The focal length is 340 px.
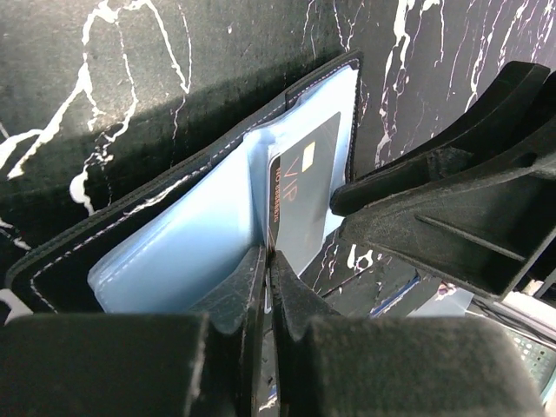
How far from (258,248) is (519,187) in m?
0.115

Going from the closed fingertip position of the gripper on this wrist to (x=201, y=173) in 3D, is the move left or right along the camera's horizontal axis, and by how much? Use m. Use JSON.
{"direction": "left", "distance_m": 0.022}

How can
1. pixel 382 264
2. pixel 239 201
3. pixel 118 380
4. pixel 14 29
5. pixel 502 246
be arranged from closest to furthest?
pixel 118 380, pixel 14 29, pixel 239 201, pixel 502 246, pixel 382 264

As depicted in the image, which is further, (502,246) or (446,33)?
(446,33)

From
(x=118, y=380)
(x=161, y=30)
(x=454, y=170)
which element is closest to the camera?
(x=118, y=380)

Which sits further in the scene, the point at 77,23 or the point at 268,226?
the point at 268,226

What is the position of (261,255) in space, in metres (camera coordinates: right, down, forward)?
(-0.004, 0.017, 0.132)

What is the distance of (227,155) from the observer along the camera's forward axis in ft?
0.393

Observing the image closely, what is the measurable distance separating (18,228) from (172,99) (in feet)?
0.198

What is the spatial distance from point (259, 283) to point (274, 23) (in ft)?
0.320

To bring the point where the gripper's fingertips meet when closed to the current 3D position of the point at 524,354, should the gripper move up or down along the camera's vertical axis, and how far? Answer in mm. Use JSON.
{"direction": "down", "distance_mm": 274}

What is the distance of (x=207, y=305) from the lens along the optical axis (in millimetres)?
84

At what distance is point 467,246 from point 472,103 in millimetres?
194

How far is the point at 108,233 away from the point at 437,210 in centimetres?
13.5

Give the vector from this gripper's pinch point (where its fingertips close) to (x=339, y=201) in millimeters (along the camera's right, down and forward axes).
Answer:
(39, -24, 39)

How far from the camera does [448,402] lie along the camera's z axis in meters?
0.029

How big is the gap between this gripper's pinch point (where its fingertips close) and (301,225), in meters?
0.025

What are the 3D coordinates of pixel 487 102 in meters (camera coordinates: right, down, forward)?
(0.112, -0.056, 0.175)

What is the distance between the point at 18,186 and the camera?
93 millimetres

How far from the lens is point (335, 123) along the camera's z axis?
15.1 centimetres

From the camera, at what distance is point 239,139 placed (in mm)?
121

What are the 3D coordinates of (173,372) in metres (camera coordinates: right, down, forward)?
(-0.009, 0.015, 0.031)

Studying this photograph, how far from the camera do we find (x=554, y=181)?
139mm

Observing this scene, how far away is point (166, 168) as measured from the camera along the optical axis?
0.401 feet

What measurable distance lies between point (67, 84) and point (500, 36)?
33.3cm

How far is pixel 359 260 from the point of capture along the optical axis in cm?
26.1

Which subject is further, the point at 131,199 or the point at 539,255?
the point at 539,255
